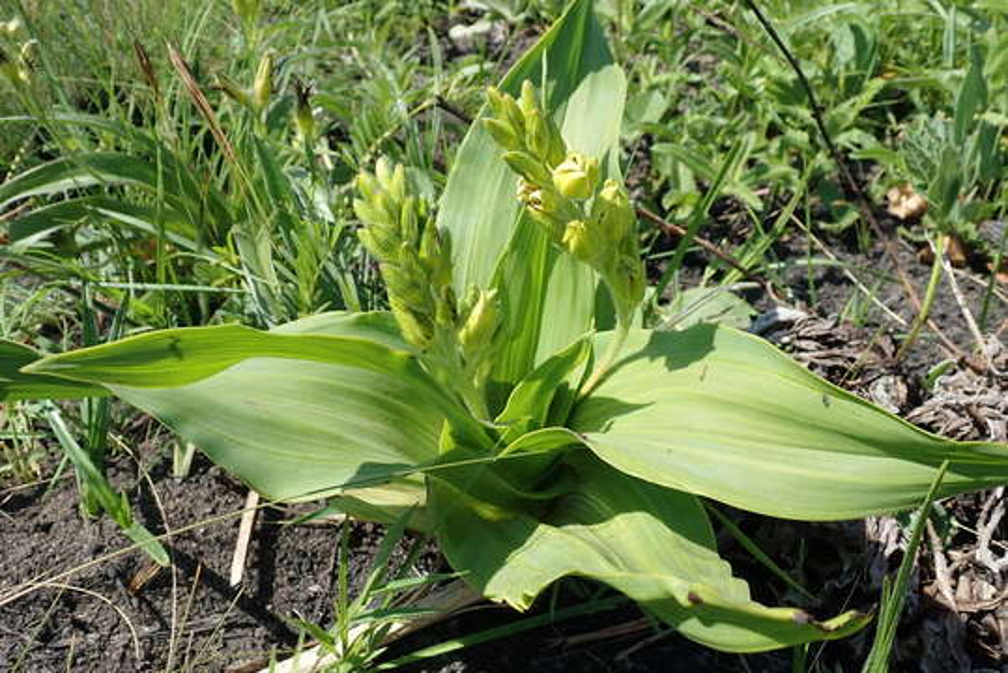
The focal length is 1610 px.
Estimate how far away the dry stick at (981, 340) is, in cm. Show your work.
Endpoints: (949, 262), (995, 374)
Physical size ≈ 6.2 cm
Size in pixels = √((995 − 949)² + (374 − 262)²) = 121 px
Depth = focal length × physical size / size in pixels = 1610 × 6.2 / 121 = 82.5 cm
